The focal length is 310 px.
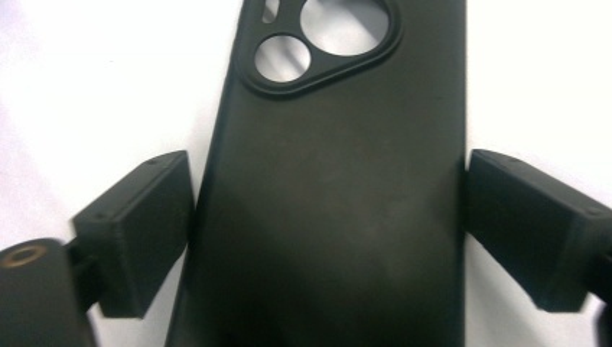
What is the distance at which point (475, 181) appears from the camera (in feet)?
0.278

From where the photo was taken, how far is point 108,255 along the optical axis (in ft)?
0.197

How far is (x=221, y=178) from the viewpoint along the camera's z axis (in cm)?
8.7

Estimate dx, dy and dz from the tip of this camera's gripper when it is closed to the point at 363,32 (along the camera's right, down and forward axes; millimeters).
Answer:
(12, -58, 3)

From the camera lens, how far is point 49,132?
0.346 feet

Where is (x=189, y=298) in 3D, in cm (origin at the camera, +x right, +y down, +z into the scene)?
(-3.0, 3.3, 8.1)

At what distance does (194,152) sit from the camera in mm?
103

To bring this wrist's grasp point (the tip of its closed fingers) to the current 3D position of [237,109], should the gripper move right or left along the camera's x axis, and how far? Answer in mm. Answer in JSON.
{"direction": "left", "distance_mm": 29}

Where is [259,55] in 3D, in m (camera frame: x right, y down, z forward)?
(-0.017, -0.042, 0.112)

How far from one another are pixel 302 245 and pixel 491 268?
0.175ft

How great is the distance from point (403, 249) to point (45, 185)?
0.112m

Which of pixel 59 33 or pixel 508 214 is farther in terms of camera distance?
pixel 59 33

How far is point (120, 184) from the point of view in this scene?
0.071 meters

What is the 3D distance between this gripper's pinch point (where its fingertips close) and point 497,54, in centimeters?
7.9

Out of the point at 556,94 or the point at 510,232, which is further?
the point at 556,94

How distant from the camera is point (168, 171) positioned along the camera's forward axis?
0.252 ft

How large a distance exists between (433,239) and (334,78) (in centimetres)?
5.3

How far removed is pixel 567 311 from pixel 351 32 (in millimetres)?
103

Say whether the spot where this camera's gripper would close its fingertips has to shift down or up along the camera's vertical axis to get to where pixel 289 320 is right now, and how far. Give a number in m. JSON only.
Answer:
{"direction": "down", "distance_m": 0.031}

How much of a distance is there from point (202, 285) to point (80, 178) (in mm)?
57

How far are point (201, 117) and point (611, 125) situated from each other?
139mm

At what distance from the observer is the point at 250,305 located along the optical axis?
0.266 ft

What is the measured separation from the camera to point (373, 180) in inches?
3.40

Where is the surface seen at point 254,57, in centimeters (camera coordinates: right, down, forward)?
(-1.5, -3.4, 9.3)

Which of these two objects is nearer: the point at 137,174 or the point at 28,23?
the point at 137,174
